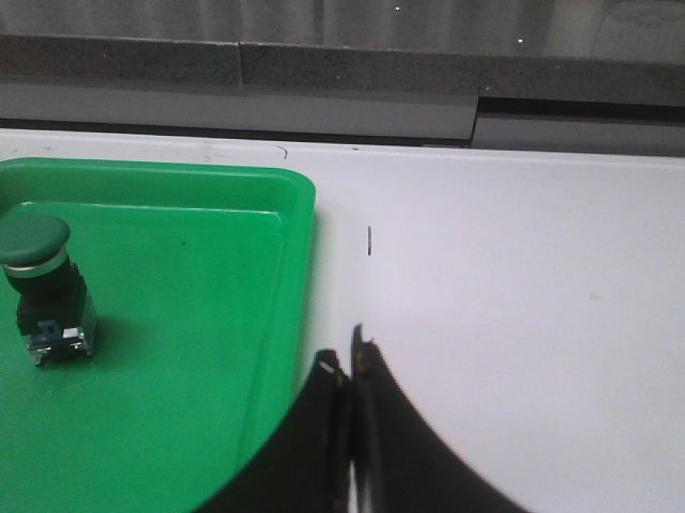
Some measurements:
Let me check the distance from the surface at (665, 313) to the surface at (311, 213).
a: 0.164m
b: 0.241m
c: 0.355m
b: 0.241m
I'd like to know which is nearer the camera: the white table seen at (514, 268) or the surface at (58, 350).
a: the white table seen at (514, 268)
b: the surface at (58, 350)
b: the surface at (58, 350)
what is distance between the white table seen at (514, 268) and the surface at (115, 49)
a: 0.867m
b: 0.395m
b: 0.395m
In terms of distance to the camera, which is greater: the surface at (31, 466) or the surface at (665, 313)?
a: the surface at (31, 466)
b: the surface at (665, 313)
b: the surface at (665, 313)
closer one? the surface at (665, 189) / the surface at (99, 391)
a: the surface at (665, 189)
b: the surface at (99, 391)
b: the surface at (99, 391)
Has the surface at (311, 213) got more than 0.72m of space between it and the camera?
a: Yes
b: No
b: No
